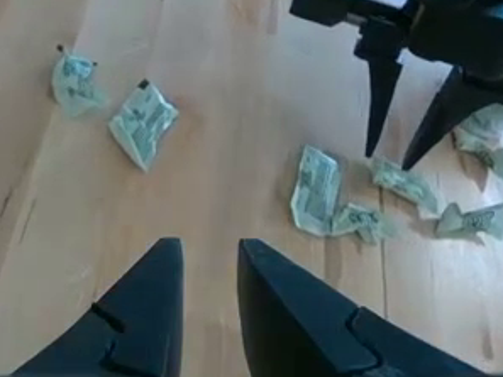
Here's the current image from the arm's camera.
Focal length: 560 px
Can you tell whether the thin paper packet near [144, 119] is broader than 50mm? -> no
Tell me how far into the scene the thin paper packet near [144, 119] sits, measured from the camera. Report lengths in mm. Number only. -> 317
Report the depth value at the small packet near [403, 183]. Report lengths in mm. Number only. -> 377
